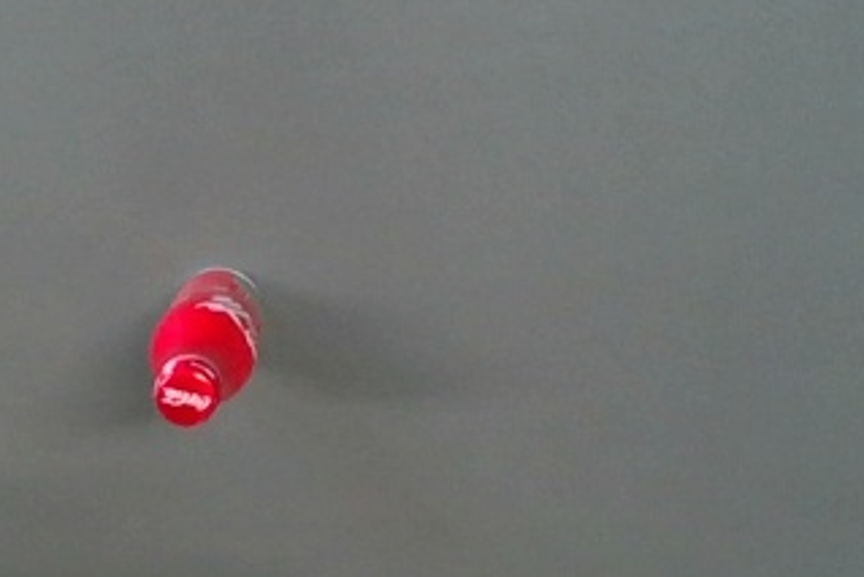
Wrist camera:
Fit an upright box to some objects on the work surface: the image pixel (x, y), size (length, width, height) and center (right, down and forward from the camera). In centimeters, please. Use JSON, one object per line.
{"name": "red bottle", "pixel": [204, 345], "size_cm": [4.7, 4.3, 16.3], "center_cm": [-11.4, 2.2, 53.2]}

